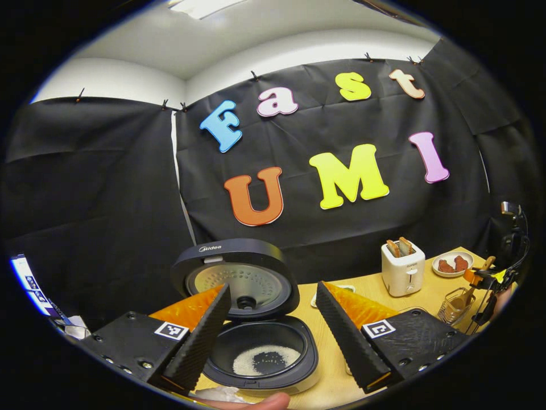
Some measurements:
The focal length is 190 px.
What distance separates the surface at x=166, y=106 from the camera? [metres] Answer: approx. 0.901 m
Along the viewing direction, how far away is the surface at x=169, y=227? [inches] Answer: approx. 33.5 in
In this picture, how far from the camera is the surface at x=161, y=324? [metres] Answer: approx. 0.062 m
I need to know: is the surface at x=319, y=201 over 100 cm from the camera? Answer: no
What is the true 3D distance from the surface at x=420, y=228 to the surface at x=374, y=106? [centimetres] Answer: approx. 69.1 cm
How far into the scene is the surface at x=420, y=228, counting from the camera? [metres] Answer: approx. 0.601 m
